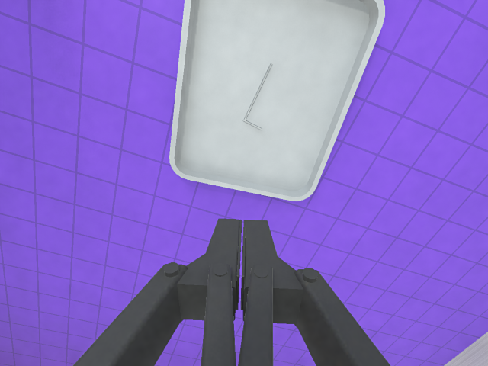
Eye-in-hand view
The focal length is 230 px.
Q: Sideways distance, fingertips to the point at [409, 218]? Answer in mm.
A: Right by 274 mm.
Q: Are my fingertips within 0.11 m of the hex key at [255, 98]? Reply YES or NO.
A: NO.
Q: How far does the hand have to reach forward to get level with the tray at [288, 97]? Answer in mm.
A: 236 mm.
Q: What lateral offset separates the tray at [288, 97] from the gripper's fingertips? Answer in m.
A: Right by 0.055 m.
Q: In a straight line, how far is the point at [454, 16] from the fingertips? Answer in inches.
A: 14.4 in.
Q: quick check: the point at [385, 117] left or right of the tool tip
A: Right.
